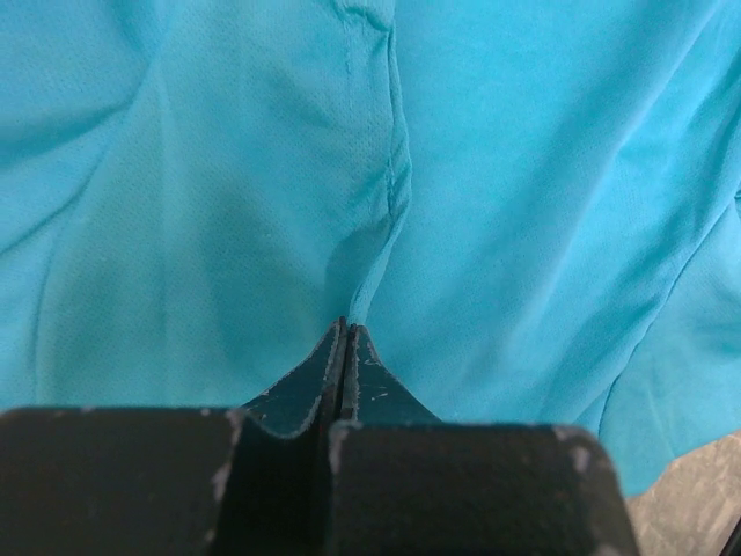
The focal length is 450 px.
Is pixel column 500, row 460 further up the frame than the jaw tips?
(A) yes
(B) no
(B)
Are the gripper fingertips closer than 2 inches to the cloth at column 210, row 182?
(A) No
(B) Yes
(A)
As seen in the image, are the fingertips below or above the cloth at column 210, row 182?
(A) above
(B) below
(B)
